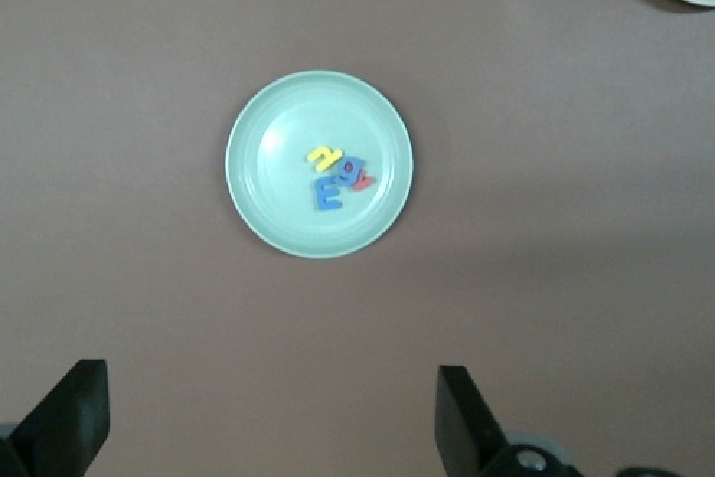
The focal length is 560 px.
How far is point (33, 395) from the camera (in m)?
0.646
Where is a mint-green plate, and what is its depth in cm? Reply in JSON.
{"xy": [309, 110], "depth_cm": 61.6}
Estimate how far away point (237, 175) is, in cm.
60.9
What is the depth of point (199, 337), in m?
0.639
